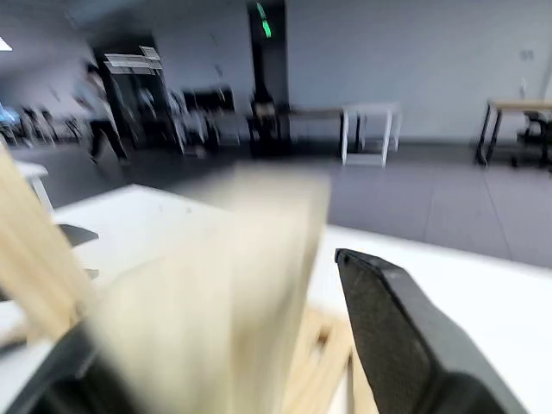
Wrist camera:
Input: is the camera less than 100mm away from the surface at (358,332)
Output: Yes.
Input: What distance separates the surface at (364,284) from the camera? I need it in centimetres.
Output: 7.7cm, roughly.
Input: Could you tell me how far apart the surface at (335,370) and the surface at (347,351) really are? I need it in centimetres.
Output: Estimated: 2.3cm.
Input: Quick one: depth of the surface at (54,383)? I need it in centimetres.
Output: About 4.6cm from the camera.
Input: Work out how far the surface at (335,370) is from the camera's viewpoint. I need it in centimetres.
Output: 21.8cm or so.
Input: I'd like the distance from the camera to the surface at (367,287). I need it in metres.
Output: 0.075m, roughly.
